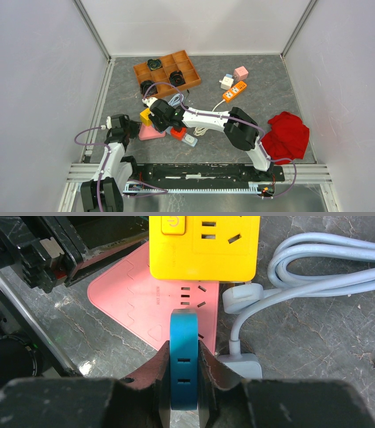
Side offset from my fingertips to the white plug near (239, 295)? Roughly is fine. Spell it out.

right: two inches

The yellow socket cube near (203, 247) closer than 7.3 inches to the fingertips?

yes

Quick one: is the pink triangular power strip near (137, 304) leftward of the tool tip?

yes

